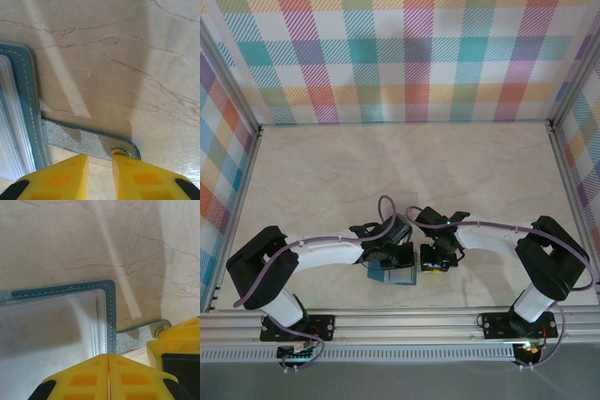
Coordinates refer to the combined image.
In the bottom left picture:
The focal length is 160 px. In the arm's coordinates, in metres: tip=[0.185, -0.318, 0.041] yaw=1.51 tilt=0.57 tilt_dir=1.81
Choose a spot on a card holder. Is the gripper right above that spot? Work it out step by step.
Card holder: at (110, 312)
Going straight down, the gripper lands at: (98, 351)
Error right in the picture ≈ 0.012 m
Error up in the picture ≈ 0.023 m
Picture right, in the arm's axes = (cos(yaw), sin(yaw)) = (cos(1.51), sin(1.51)) = (0.061, 0.998)
Picture up, in the arm's axes = (-sin(yaw), cos(yaw)) = (-0.998, 0.061)
Move = error right · picture right + error up · picture up = 0.012 · (0.061, 0.998) + 0.023 · (-0.998, 0.061) = (-0.022, 0.013) m
Target = tip + move = (0.185, -0.318) + (-0.022, 0.013) = (0.163, -0.305) m
Distance to move = √((-0.022)² + 0.013²) = 0.026 m
Lined up (within 0.02 m)? 0.026 ≥ 0.02, so no
